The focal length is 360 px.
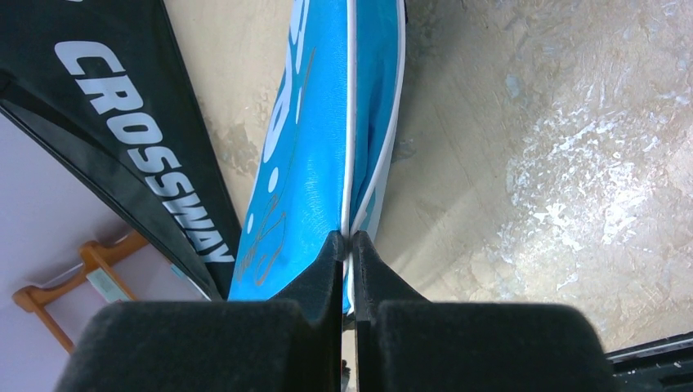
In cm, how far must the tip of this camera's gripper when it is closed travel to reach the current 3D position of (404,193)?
20.0

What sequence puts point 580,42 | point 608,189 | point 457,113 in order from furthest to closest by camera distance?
1. point 457,113
2. point 608,189
3. point 580,42

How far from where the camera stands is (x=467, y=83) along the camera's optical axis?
0.25m

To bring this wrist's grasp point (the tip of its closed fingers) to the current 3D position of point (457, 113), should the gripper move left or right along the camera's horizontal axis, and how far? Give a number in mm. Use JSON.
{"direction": "right", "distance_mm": 80}

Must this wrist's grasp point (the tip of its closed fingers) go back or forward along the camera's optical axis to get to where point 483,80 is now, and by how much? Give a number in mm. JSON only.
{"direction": "forward", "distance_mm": 94}

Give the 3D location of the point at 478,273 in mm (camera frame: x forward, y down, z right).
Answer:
(337, 68, 119)

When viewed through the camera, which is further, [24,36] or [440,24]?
[24,36]

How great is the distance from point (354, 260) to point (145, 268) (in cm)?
100.3

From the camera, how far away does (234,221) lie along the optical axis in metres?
0.59

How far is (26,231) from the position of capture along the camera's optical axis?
2.161 ft

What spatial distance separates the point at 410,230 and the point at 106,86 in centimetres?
37.3

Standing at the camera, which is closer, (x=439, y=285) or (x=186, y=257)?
(x=439, y=285)

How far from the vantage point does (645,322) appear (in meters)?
0.26

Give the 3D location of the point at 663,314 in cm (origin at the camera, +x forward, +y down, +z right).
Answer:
(25.1, 8.0, 22.2)

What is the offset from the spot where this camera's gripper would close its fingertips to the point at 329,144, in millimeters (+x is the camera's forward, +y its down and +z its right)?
(14, -41, -9)

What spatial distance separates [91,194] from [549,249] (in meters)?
0.82

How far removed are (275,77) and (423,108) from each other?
16.9 cm

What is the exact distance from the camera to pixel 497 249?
31.0 centimetres

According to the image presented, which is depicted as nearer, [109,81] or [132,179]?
[109,81]

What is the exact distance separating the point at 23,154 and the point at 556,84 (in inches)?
28.61

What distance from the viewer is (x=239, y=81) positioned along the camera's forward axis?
40.6 centimetres

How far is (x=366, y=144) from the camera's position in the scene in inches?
5.86

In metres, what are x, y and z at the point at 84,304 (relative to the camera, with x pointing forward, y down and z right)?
(0.834, 0.243, -0.639)

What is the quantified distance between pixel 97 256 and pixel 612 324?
93.5 centimetres

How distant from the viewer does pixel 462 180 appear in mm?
296

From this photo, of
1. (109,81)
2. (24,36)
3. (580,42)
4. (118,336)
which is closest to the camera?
(118,336)

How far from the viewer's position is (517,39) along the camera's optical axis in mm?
219
